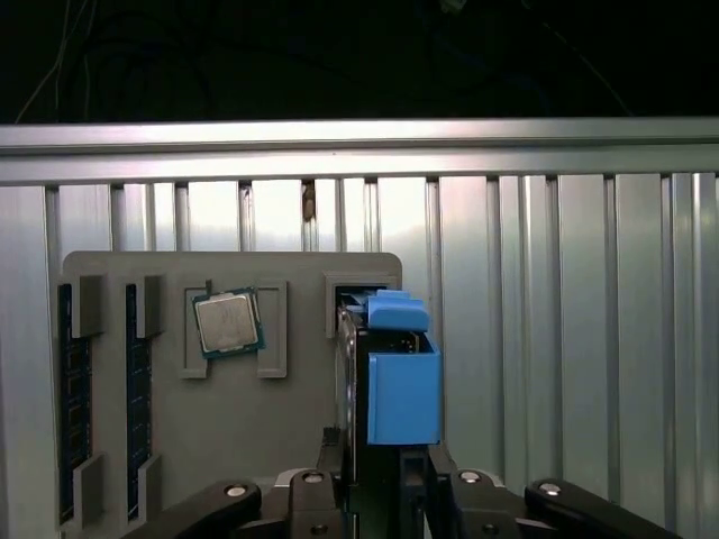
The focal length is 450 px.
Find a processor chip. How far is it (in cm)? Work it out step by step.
Position in the image: (228, 317)
Edge pixels: (198, 328), (259, 317)
Size in pixels = √((259 − 198)² + (328 − 317)²) = 62 px
Real size ≈ 3.6 cm
Depth = focal length × real size / size in pixels = 450 × 3.6 / 62 = 26.1 cm
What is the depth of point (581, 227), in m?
0.293
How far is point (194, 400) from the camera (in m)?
0.274
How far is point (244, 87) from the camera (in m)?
1.044
